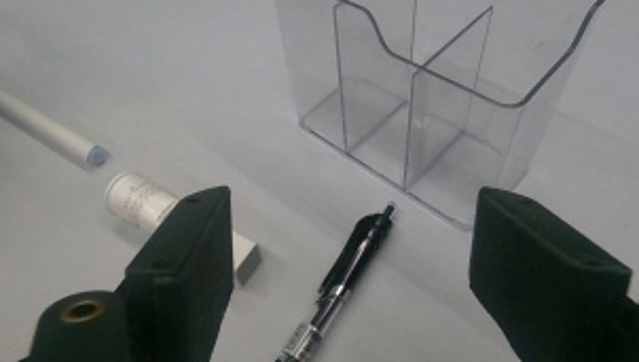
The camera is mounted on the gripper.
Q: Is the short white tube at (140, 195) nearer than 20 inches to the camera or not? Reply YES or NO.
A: YES
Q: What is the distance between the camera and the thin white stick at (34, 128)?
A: 11.7 inches
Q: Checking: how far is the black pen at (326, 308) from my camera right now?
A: 8.1 inches
